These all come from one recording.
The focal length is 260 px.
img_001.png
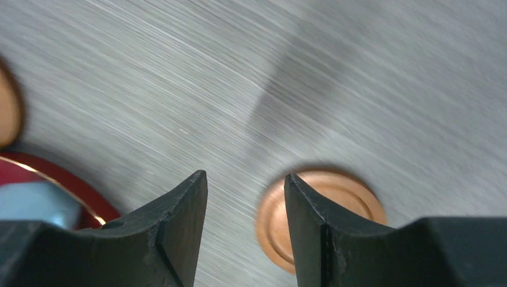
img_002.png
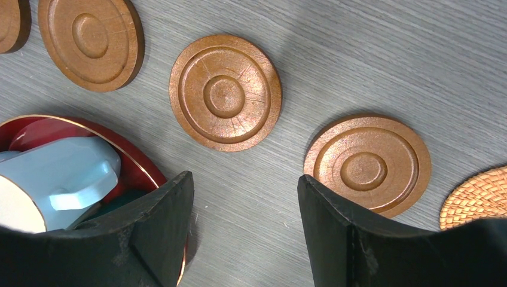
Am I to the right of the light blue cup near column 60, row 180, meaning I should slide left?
Yes.

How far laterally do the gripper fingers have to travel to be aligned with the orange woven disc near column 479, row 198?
Right: 20.5 centimeters.

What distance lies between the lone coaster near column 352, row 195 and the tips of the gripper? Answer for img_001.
10.6 centimeters.

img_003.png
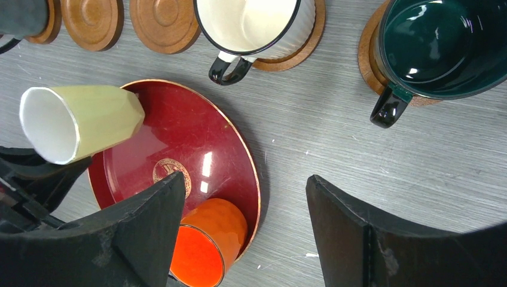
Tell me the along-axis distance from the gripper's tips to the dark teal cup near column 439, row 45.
14.1 centimeters.

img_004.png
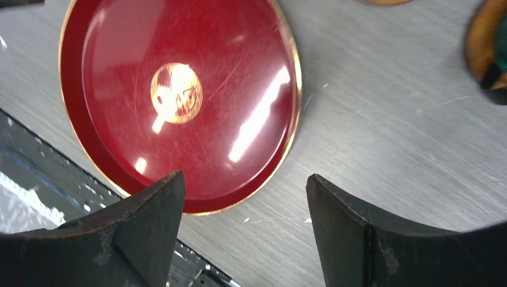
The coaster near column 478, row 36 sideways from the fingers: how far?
Right: 20.1 centimeters.

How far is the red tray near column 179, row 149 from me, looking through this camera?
33.4 centimeters.

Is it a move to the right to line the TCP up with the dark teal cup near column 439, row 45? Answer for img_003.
Yes.

